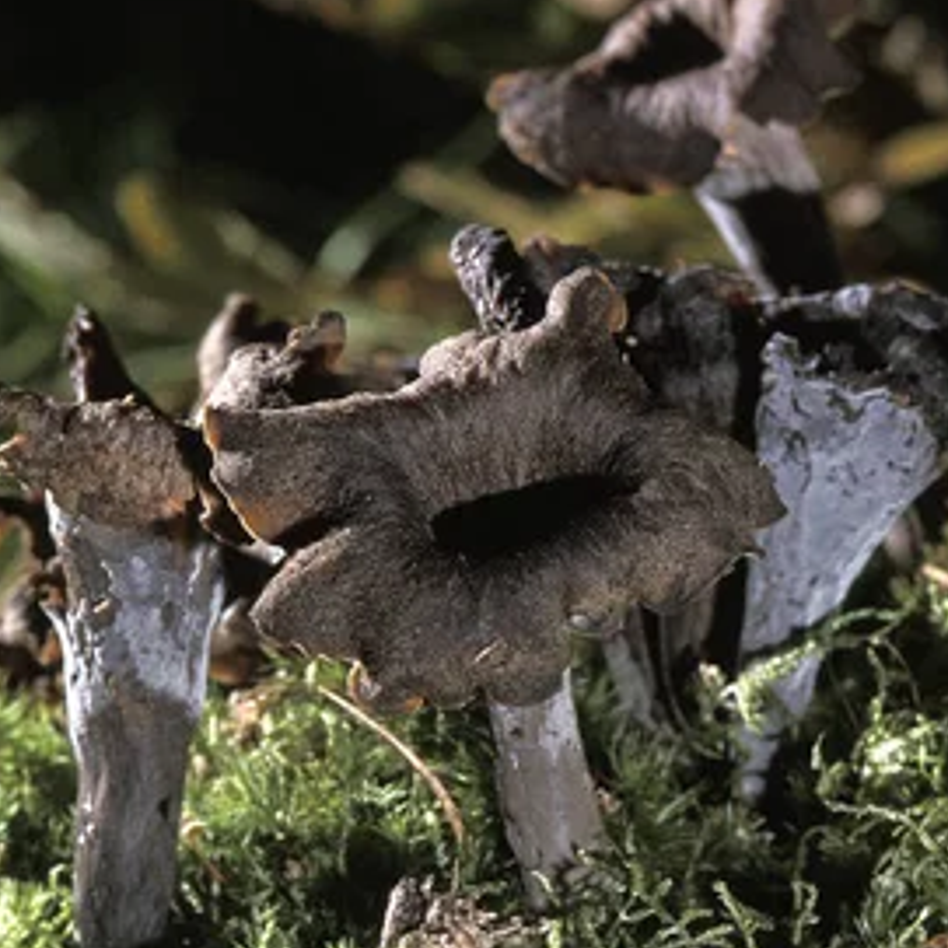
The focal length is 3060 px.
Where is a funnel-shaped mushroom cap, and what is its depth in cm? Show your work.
Position in the image: (487, 505)
Edges: (257, 533), (753, 463)
Size in the image = √((753 - 257)² + (533 - 463)²) = 501 px
Real size ≈ 4.8 cm
Depth = focal length · real size / size in the image = 3060 · 4.8 / 501 = 29.3 cm
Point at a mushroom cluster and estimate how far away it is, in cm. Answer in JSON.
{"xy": [582, 463], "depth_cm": 30.3}
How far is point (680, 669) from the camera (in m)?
0.338
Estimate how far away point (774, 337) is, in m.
0.316
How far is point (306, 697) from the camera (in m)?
0.348
